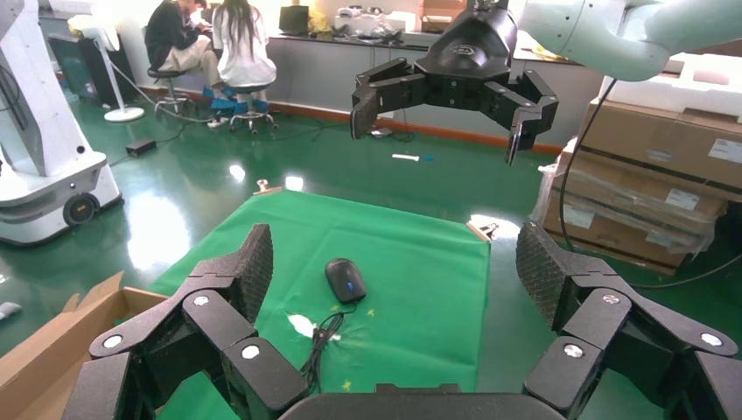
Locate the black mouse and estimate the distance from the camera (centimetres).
[346, 279], 67.0 centimetres

